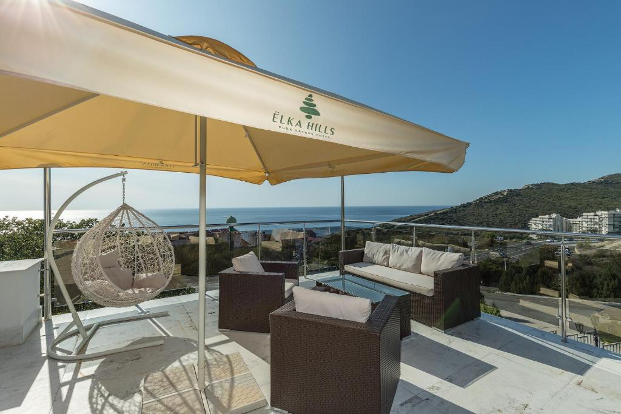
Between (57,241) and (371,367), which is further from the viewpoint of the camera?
(57,241)

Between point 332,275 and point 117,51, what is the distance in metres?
5.39

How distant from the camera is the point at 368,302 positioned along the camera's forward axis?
1927 mm

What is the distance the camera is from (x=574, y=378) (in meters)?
2.45

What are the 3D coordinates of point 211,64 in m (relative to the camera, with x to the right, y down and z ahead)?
(-0.36, -0.52, 1.12)

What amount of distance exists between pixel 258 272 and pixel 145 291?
3.86ft

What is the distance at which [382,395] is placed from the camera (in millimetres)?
1845

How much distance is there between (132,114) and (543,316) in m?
4.56

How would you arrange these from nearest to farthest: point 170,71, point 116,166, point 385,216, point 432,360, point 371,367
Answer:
point 170,71, point 371,367, point 432,360, point 116,166, point 385,216

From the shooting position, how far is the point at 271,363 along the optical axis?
2.04 meters

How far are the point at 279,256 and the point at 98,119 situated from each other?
379 centimetres

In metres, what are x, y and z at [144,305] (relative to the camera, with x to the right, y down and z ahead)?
(-2.33, 1.38, 4.25)

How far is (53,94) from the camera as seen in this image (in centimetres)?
169

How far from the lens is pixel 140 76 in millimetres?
971

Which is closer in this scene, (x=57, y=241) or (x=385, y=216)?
(x=57, y=241)

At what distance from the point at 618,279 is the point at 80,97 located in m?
4.71

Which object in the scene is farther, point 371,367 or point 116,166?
point 116,166

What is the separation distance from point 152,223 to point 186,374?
5.80 ft

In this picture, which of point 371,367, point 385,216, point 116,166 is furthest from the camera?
point 385,216

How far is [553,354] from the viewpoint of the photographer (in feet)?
9.29

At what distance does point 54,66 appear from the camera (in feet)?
2.71

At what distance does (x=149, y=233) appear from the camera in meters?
3.57

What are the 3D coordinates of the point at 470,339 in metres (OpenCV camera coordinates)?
(1.66, 1.37, 3.14)
